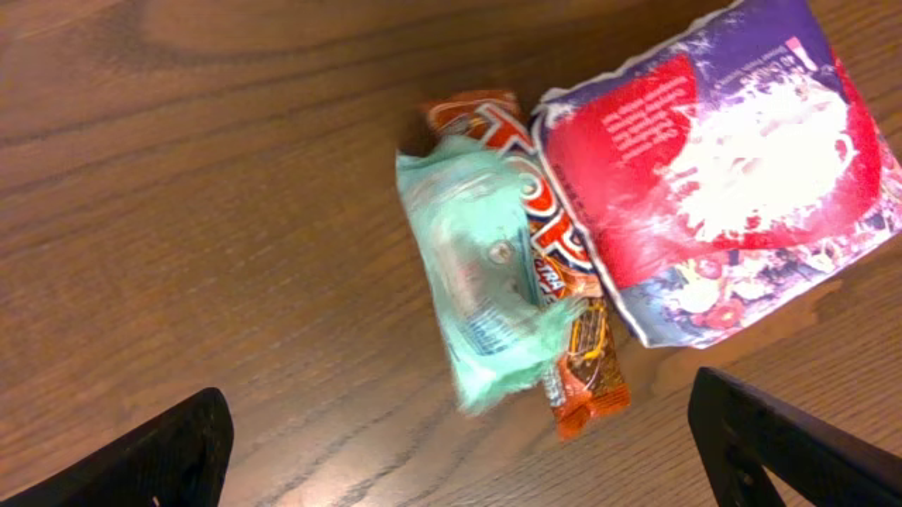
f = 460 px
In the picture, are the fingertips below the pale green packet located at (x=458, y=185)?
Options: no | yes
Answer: yes
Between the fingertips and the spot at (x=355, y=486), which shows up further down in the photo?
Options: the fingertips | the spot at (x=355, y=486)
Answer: the spot at (x=355, y=486)
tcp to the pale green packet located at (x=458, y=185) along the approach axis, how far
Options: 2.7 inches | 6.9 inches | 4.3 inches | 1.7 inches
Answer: 4.3 inches
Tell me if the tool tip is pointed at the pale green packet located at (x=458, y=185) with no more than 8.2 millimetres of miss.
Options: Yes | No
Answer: No
